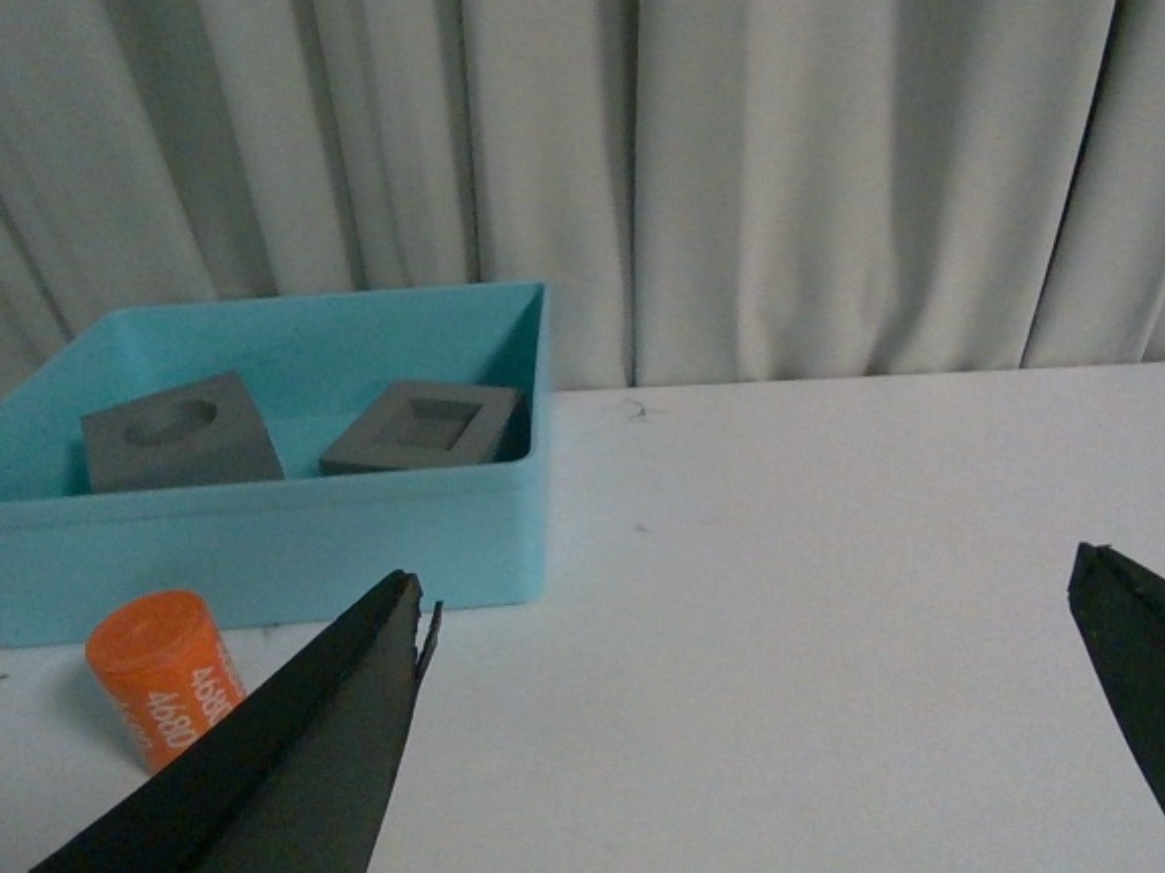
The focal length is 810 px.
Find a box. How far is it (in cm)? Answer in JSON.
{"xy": [106, 564], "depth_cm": 40.6}
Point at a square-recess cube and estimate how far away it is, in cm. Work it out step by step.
Pixel: (426, 426)
Edges: (349, 429), (514, 418)
Size in the image = sqrt((514 - 349)^2 + (429 - 418)^2) = 165 px
Real size: about 9.5 cm
Depth = focal length * real size / size in the image = 810 * 9.5 / 165 = 46.6 cm
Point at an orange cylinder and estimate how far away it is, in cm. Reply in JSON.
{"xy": [159, 659], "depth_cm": 32.4}
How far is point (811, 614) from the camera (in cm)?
44.6
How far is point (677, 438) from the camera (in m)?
0.598
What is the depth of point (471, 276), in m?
0.601
